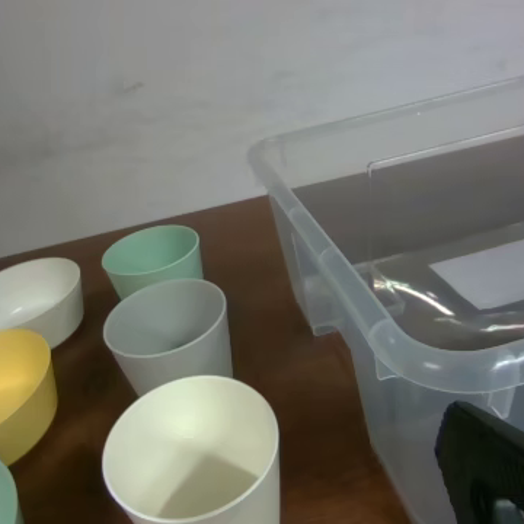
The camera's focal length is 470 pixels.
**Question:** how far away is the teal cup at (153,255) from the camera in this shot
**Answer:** 40.0 centimeters

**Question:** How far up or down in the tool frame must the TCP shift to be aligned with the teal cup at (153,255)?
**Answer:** down by 9.8 centimeters

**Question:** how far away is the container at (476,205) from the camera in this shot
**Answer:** 41.6 centimeters

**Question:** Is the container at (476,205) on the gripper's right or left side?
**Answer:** right

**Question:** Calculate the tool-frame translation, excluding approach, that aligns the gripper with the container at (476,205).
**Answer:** right by 22.9 centimeters / down by 6.6 centimeters

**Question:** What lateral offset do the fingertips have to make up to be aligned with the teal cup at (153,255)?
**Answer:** left by 5.5 centimeters

